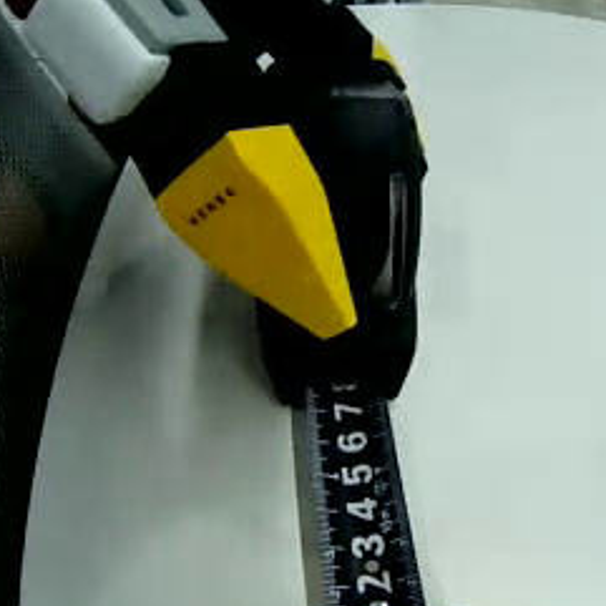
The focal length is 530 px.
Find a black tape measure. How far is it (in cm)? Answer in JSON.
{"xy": [375, 602], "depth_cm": 12.0}
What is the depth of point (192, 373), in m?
0.17
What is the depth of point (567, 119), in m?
0.28
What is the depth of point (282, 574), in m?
0.13
